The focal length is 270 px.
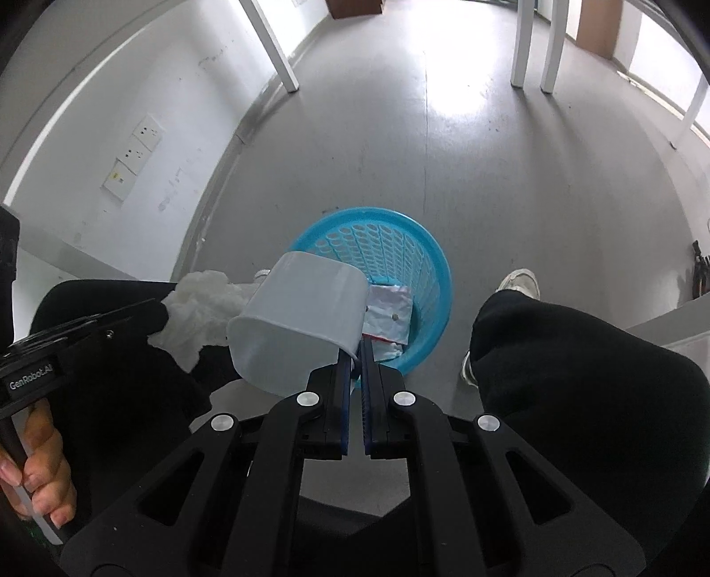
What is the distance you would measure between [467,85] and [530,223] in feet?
2.253

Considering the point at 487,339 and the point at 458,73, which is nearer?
the point at 487,339

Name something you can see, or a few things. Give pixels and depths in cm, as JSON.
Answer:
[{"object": "tilted white plastic container", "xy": [297, 319], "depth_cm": 10.6}]

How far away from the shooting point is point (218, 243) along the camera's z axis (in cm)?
80.3

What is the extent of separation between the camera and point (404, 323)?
554 millimetres

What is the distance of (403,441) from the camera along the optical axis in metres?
0.065

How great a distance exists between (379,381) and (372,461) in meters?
0.552

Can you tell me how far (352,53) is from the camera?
1087 mm

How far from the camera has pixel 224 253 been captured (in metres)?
0.784

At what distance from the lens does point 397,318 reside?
55.0 cm

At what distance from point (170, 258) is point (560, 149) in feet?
4.379

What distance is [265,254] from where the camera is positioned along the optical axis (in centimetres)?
74.4

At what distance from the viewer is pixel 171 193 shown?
2.208 feet

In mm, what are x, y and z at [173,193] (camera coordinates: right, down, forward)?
(-560, -277, 681)

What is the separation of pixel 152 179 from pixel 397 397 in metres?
0.854

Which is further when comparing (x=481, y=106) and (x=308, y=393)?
(x=481, y=106)

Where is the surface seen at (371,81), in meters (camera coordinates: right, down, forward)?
(0.080, -0.865, 0.938)

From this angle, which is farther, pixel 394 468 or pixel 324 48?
pixel 324 48
